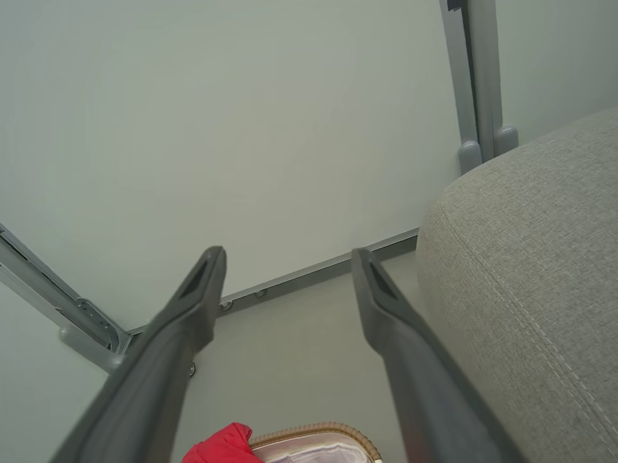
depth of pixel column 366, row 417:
53 cm
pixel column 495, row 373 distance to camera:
25 cm
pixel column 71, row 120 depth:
51 cm
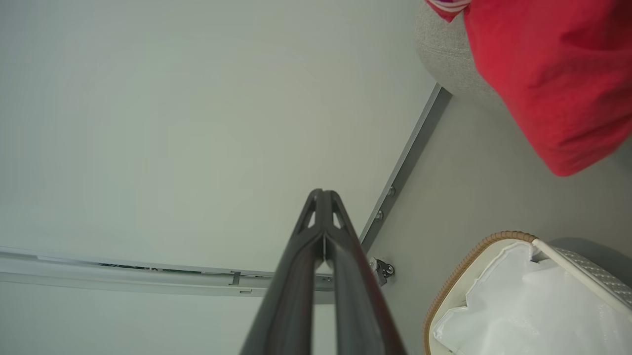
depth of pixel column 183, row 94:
55 cm
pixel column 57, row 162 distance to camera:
56 cm
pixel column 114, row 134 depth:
56 cm
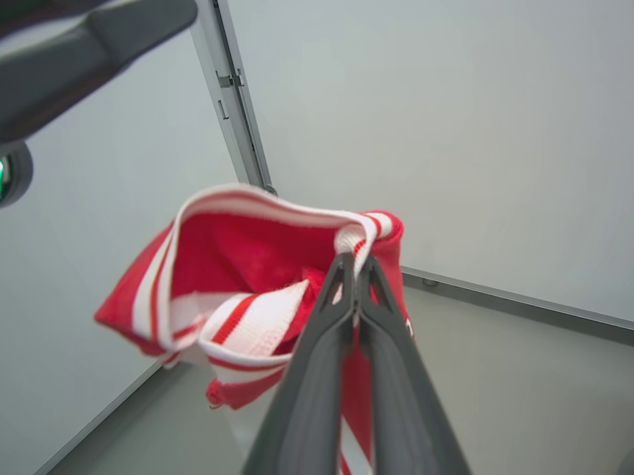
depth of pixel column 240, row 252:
15 cm
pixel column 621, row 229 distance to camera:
44 cm
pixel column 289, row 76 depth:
62 cm
